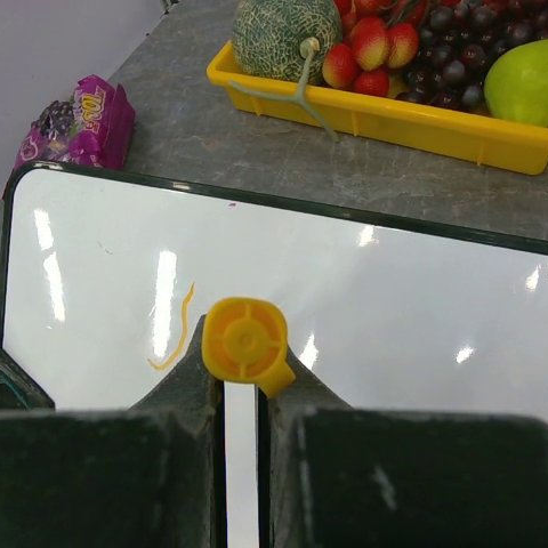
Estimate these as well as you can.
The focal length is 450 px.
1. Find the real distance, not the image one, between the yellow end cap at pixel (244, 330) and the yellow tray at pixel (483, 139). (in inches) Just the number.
15.0
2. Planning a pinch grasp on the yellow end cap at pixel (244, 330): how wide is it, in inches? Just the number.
0.6
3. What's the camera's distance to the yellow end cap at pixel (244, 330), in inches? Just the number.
3.2
